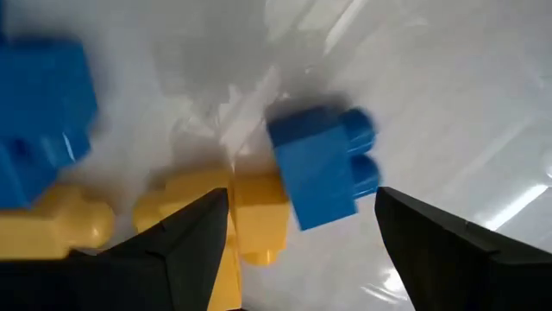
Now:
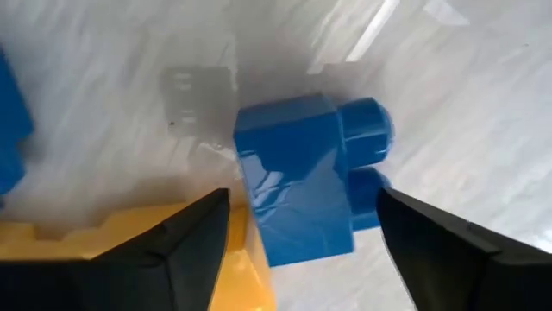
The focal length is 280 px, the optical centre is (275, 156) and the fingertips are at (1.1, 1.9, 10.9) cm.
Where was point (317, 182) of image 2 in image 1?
[329, 174]
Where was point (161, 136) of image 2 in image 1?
[205, 120]
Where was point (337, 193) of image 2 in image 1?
[342, 178]
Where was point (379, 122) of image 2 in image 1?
[367, 125]
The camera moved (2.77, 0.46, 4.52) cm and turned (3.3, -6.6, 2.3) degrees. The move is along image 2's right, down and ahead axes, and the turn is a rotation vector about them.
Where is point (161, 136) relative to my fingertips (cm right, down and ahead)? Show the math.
In image 1: (205, 120)
Lens distortion: small
Corrected for the turn = (205, 120) rotated by (-3.3, 6.6, -2.3) degrees = (238, 139)
Shift in x = 238 − 161 = 77 px
Pixels from centre = 238 − 275 = -37 px
Depth = (focal length × move right − pixels from centre × move ahead) ÷ shift = (280 × 2.77 − (-37) × 4.52) ÷ 77 = (775.6 − (-167.24)) ÷ 77 = 942.84 ÷ 77 = 12.2 cm
Right of the camera = (x − centre x) × depth ÷ focal length = (161 − 275) × 12.2 ÷ 280 = -5.0 cm
Down from the camera = (y − centre y) × depth ÷ focal length = (136 − 156) × 12.2 ÷ 280 = -0.9 cm
From the fingertips = (right, down, depth) − fingertips = (-5.0, -0.9, 12.2) − (1.1, 1.9, 10.9) = (-6.1, -2.8, 1.3) cm
Between the fingers? no
